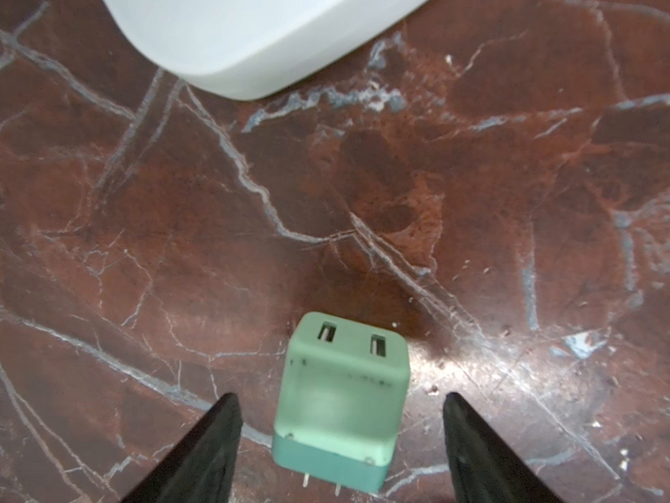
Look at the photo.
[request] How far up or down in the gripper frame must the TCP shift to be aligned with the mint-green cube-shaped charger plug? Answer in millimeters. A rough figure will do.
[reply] up: 5 millimetres
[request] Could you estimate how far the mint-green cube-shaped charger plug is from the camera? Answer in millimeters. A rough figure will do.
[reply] 93 millimetres
